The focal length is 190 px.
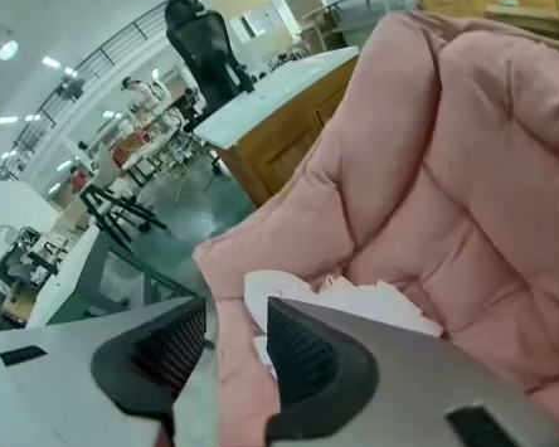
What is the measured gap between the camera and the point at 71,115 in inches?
113.75

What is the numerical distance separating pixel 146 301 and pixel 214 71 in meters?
1.41

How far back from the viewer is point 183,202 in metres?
1.59

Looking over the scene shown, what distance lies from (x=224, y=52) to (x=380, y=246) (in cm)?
143.6

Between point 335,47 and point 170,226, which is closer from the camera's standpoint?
point 170,226

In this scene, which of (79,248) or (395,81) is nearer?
(395,81)

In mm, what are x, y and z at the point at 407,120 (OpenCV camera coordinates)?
(210, -156, 263)

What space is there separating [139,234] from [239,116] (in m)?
1.66

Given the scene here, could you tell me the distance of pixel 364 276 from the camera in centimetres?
42.9

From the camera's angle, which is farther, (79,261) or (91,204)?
(91,204)

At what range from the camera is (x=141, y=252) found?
53.62 inches

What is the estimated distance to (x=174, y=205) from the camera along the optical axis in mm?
1607

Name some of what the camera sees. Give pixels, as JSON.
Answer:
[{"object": "cloth", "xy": [384, 304]}, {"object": "cushion", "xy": [482, 195]}]

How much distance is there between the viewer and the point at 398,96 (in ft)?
0.83

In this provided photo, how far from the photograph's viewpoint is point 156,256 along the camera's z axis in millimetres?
1251

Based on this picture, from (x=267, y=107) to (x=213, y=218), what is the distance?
3.006 feet

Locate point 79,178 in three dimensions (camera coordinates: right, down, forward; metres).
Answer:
(-4.305, -0.940, 2.708)

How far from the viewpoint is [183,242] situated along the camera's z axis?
1231 millimetres
